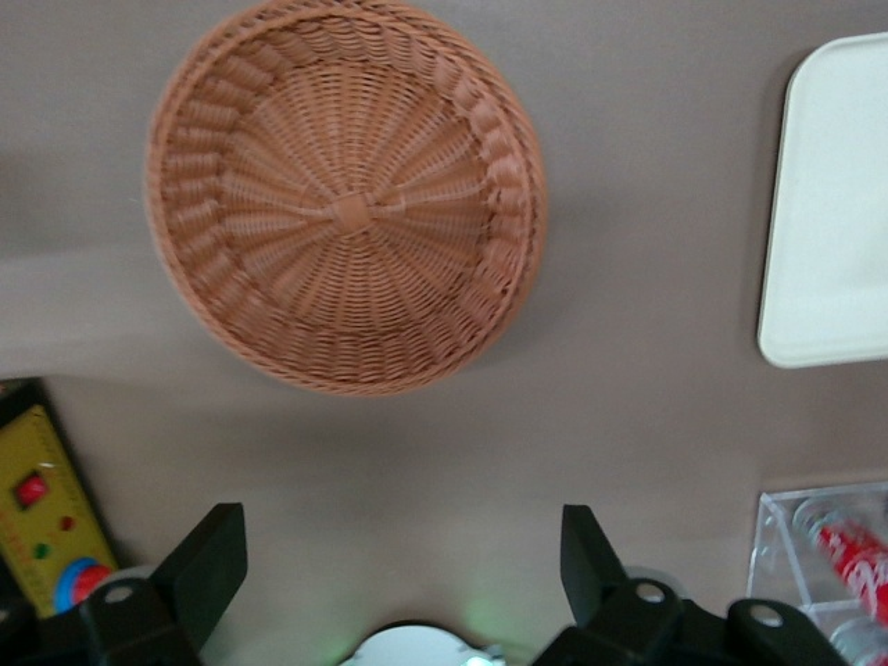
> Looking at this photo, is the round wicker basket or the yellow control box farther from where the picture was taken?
The yellow control box
